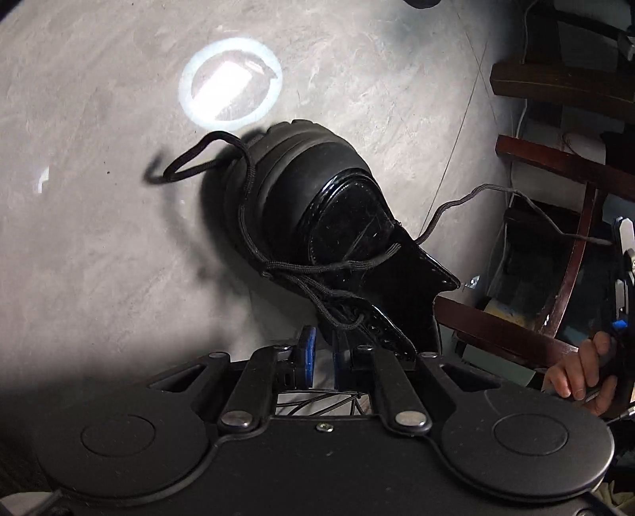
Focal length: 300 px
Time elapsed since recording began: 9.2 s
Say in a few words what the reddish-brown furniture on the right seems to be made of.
dark polished wood
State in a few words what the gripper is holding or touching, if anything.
a black shoe
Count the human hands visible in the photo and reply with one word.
One
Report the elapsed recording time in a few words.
9.2 s
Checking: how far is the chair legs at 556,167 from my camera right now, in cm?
41.8 cm
